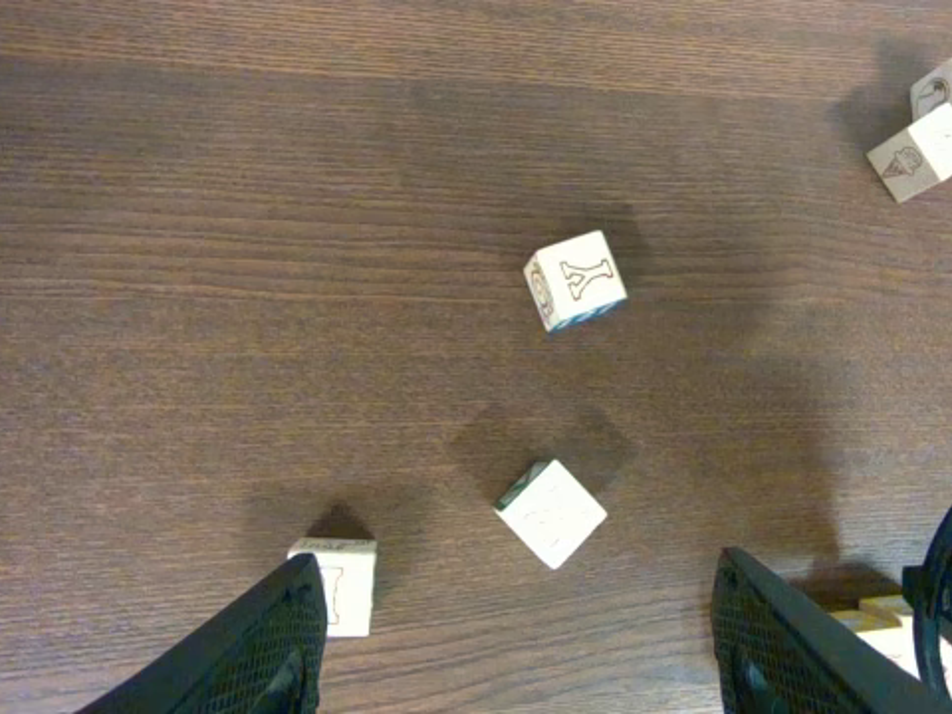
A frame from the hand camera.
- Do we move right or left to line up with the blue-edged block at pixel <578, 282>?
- right
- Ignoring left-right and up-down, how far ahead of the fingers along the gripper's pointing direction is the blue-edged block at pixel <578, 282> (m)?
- 0.177 m
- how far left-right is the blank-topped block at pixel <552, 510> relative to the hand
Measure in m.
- right 0.012 m
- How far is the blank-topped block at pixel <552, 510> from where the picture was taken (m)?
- 0.246 m
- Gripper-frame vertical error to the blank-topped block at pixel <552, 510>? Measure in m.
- down 0.088 m
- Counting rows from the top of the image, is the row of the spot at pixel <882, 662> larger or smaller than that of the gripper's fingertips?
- larger
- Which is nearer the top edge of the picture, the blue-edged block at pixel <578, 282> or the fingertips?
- the blue-edged block at pixel <578, 282>
